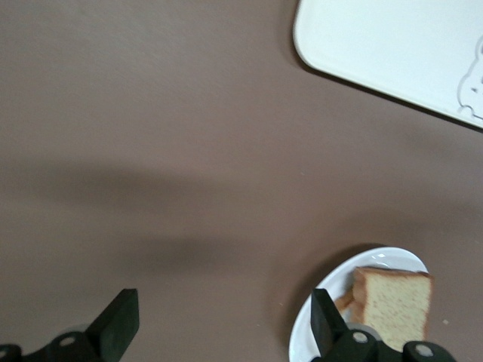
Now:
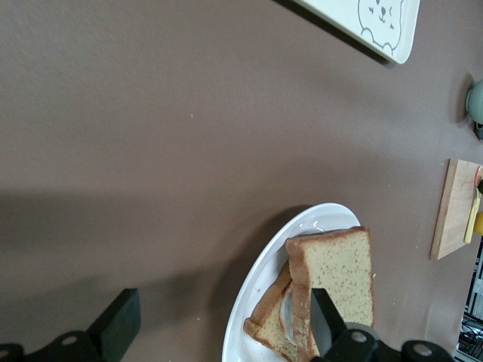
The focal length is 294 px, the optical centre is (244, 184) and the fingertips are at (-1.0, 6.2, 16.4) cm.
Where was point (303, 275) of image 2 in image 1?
[362, 297]
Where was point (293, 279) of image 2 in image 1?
[354, 297]
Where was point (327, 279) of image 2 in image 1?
[381, 305]
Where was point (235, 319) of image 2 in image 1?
[303, 318]
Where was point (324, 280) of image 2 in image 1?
[379, 305]
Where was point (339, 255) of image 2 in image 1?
[397, 290]
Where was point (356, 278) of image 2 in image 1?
[410, 313]
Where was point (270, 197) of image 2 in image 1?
[350, 233]
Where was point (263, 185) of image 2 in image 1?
[346, 224]
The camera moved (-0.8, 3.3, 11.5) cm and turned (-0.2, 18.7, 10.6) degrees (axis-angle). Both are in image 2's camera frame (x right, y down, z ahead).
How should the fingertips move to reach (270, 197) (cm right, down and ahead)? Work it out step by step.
In image 1: (350, 233)
Lens distortion: small
Corrected for the turn = (350, 233) rotated by (0.2, -18.7, -10.6) degrees = (257, 218)
Shift in y = 218 - 197 = 21 px
Pixels from centre = 218 - 184 = 34 px
Depth = (focal length × move down - pixels from centre × move ahead) / shift = (294 × 3.3 - 34 × 11.5) / 21 = (970.2 - 391) / 21 = 579.2 / 21 = 27.6 cm
Right of the camera = (x - centre x) × depth / focal length = (270 - 244) × 27.6 / 294 = 2.4 cm
Down from the camera = (y - centre y) × depth / focal length = (197 - 184) × 27.6 / 294 = 1.2 cm
From the fingertips = (right, down, depth) - fingertips = (2.4, 1.2, 27.6) - (-1.0, 6.2, 16.4) = (3.4, -5.0, 11.2) cm
Between the fingers? no
